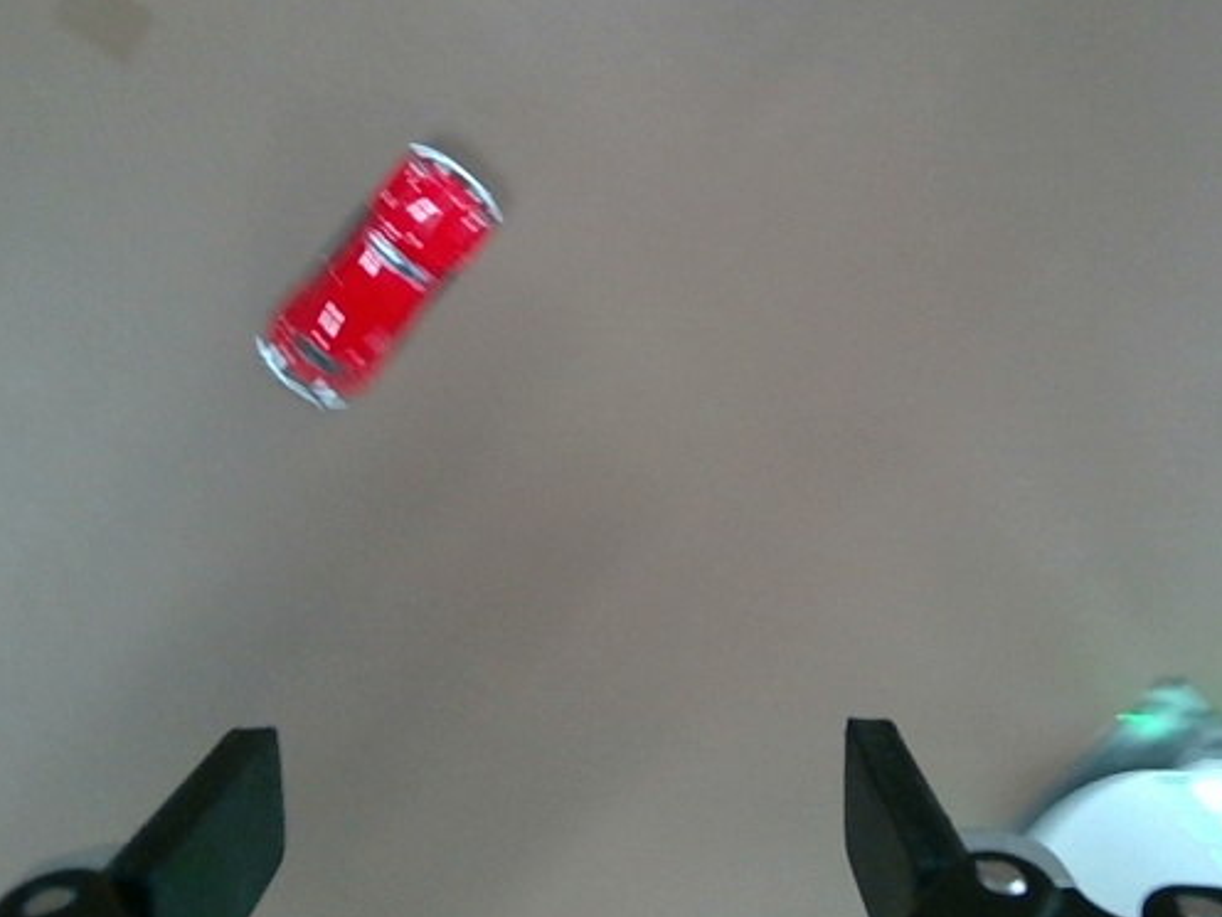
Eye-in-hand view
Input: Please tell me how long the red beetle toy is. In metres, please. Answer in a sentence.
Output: It's about 0.119 meters long.
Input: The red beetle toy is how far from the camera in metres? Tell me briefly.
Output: About 0.387 meters from the camera.
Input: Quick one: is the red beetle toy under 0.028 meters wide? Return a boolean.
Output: false
